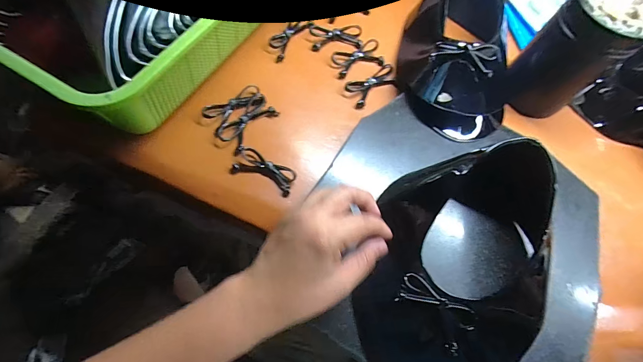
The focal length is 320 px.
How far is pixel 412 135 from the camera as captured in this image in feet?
1.286

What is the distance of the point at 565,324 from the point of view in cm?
32.0

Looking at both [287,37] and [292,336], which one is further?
[287,37]

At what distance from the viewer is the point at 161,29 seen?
32.7cm

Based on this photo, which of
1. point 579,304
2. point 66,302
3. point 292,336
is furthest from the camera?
point 66,302

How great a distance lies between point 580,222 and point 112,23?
0.532 meters

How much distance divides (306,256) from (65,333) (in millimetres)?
941

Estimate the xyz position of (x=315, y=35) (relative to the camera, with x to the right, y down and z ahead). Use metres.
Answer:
(-0.009, -0.208, 0.461)

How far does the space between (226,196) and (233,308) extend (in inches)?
6.10

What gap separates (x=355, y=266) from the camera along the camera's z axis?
10.53 inches

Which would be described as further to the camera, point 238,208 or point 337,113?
point 337,113

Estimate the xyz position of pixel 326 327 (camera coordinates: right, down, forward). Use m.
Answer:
(0.005, 0.138, 0.303)

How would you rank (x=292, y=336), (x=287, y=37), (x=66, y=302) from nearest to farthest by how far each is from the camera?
(x=292, y=336) < (x=287, y=37) < (x=66, y=302)

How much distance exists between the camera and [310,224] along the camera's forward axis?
244mm

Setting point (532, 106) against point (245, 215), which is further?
point (532, 106)

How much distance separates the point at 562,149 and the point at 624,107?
132 millimetres

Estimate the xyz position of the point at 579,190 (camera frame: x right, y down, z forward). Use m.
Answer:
(0.308, 0.012, 0.383)

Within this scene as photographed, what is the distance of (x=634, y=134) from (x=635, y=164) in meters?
0.059

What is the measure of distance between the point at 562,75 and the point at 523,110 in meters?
0.066

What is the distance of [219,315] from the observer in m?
0.243

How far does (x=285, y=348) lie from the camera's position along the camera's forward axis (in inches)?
15.71

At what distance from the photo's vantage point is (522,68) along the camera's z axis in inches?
16.45

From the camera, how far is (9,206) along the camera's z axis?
79.7 centimetres
